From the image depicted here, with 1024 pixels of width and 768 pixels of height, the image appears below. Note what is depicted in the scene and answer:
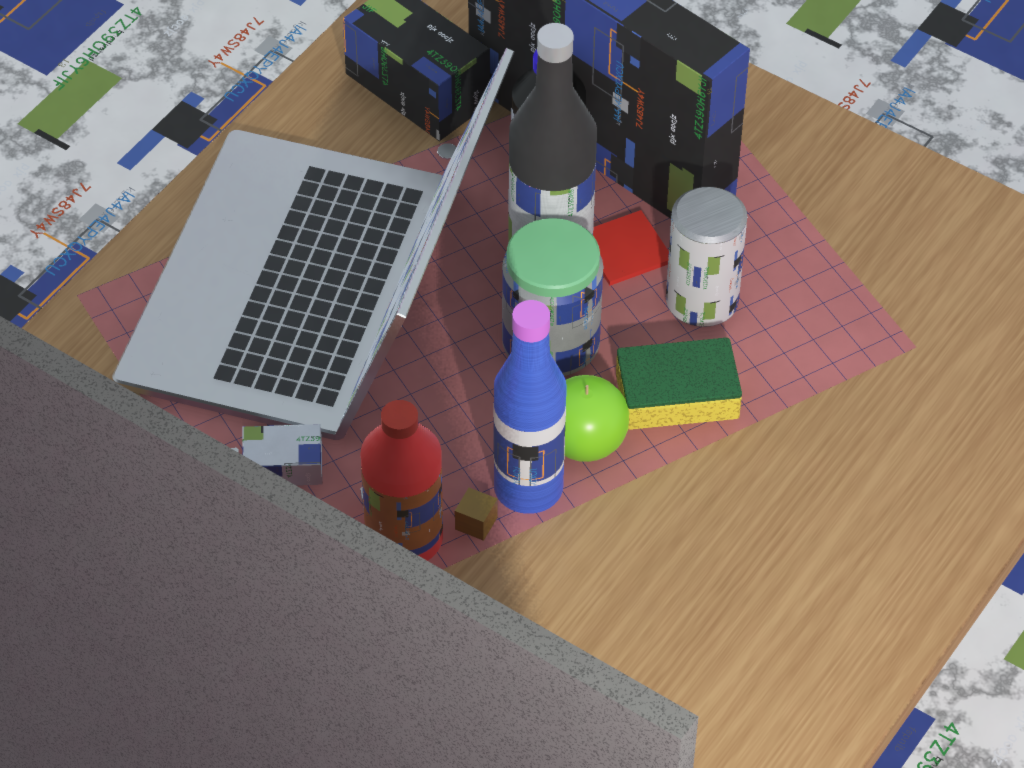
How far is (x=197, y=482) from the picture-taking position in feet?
6.468

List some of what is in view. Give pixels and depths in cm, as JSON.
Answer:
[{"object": "can", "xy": [705, 256], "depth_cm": 259.2}, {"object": "box", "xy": [286, 451], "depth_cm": 254.6}]

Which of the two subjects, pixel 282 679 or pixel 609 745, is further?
pixel 282 679

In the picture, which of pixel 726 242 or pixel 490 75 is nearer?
pixel 726 242

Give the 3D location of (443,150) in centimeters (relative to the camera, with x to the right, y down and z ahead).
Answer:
(-6.5, -22.0, 280.1)

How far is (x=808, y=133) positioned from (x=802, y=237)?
13.2 cm

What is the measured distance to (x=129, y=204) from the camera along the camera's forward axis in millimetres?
3767

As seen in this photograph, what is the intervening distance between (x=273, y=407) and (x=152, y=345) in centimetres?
13.1

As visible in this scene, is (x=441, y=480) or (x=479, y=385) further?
(x=479, y=385)

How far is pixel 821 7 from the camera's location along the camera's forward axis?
3.992 m

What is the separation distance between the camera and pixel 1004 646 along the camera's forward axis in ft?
11.026

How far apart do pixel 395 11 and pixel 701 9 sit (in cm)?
124.2

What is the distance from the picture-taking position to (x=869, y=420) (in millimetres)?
2608

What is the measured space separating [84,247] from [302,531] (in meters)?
1.855

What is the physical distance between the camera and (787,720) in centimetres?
241.7

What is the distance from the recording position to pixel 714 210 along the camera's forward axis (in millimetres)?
2596

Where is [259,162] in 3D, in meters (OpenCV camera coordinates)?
(-0.236, -0.207, 2.777)

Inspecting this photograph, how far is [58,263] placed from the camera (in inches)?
145.88
